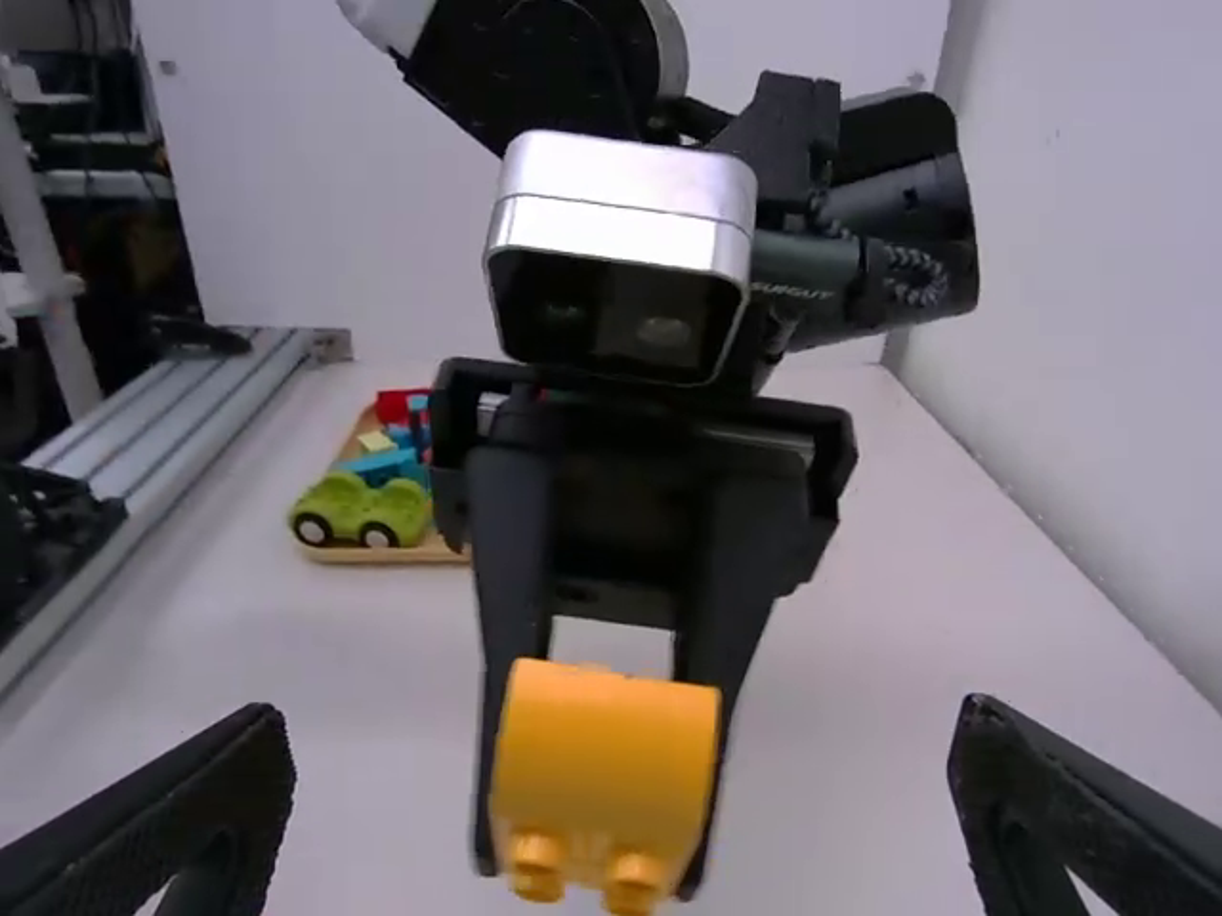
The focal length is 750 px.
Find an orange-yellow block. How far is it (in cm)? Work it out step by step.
Position in the image: (604, 762)
Edge pixels: (494, 773), (705, 808)
Size in pixels = √((705 - 494)² + (808 - 773)²) = 214 px
Real size ≈ 3.2 cm
Depth = focal length × real size / size in pixels = 750 × 3.2 / 214 = 11.2 cm
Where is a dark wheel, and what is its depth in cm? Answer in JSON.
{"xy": [312, 529], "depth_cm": 51.8}
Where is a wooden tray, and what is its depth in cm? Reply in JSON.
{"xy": [363, 428], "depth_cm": 68.6}
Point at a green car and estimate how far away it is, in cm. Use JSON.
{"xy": [340, 506], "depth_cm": 52.8}
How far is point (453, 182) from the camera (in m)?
0.798
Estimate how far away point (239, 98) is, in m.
0.758
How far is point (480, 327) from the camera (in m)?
0.873
